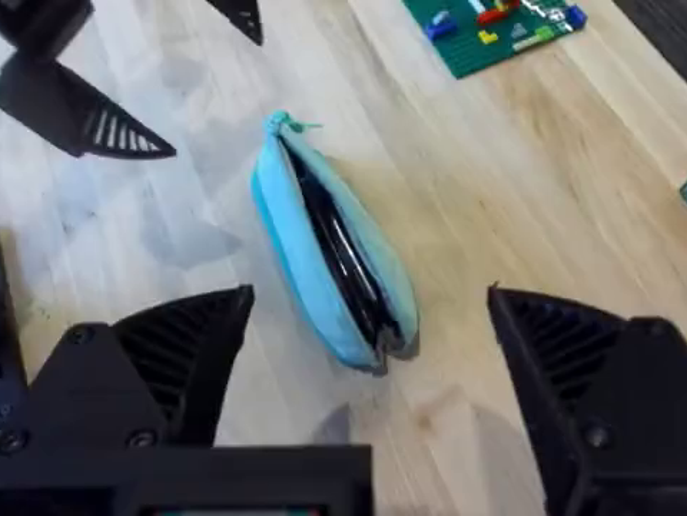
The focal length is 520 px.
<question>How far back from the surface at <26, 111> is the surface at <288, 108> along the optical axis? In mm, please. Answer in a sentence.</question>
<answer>The extra depth of the surface at <288, 108> over the surface at <26, 111> is 240 millimeters.</answer>
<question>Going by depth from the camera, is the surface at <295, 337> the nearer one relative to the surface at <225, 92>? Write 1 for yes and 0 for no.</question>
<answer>1</answer>
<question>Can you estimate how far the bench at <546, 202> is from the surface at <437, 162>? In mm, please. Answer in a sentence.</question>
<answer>The vector from the surface at <437, 162> to the bench at <546, 202> has a length of 110 millimeters.</answer>
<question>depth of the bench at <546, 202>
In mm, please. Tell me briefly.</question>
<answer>The bench at <546, 202> is at a depth of 486 millimeters.</answer>
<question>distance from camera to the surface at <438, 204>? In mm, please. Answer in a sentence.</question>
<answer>From where the picture was taken, the surface at <438, 204> is about 494 millimeters away.</answer>
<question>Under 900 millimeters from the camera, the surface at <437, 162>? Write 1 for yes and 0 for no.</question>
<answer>1</answer>
